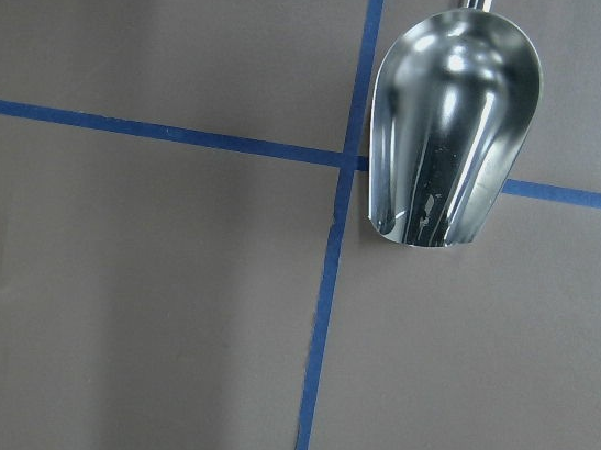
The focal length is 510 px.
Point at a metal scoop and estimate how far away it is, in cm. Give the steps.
Position in the image: (454, 127)
Endpoints: (380, 67), (530, 122)
Span in pixels = √((530 − 380)² + (122 − 67)²) = 160 px
Actual span ≈ 9.8 cm
Depth = focal length × actual span ÷ span in pixels = 510 × 9.8 ÷ 160 = 31.2 cm
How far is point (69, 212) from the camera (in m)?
0.356
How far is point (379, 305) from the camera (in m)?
0.346
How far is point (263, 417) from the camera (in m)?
0.349
